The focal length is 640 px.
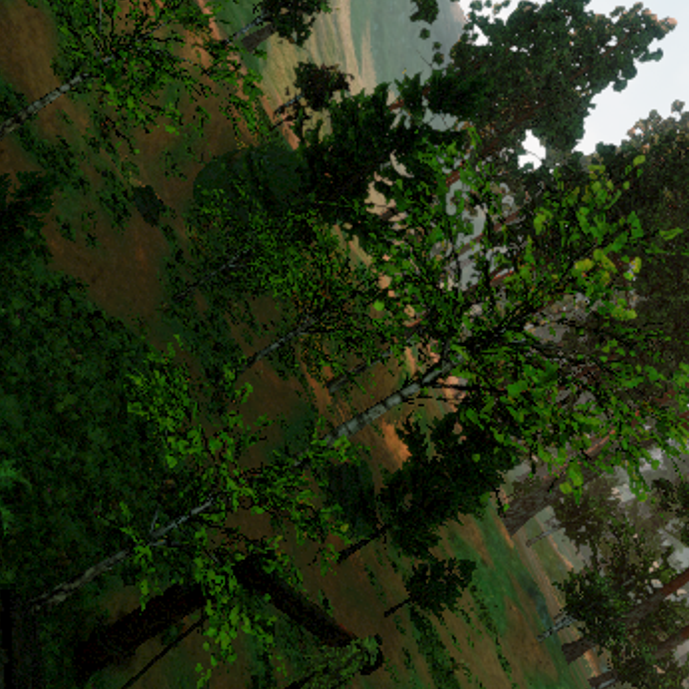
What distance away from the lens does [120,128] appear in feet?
84.1

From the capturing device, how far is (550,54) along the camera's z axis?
4515 centimetres

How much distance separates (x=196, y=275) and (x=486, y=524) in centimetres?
2820

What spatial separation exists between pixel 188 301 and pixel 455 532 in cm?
2434

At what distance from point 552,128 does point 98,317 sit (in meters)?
42.8

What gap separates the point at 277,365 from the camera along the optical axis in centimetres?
2761

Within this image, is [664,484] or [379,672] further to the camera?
[664,484]

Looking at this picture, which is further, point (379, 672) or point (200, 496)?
point (379, 672)

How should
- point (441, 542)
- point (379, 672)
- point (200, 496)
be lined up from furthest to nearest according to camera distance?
point (441, 542) → point (379, 672) → point (200, 496)

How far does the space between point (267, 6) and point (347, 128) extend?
12.0m

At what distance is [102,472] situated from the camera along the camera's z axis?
1386 cm

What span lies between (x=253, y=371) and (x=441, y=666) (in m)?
13.3

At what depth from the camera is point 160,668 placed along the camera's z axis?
1286 centimetres

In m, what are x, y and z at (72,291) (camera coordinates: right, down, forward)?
(-7.10, -1.47, 16.63)

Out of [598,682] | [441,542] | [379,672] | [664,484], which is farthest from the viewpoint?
[598,682]

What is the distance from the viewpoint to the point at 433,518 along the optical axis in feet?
72.3

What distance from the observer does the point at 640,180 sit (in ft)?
140

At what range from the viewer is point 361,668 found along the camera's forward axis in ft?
41.0

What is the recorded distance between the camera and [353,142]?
85.0 feet

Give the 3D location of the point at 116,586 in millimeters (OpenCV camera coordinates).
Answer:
(-4191, 4301, 12633)

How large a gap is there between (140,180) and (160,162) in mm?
2375

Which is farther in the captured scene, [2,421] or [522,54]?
[522,54]

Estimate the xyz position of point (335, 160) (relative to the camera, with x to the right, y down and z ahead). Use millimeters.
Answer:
(-390, -8134, 26904)
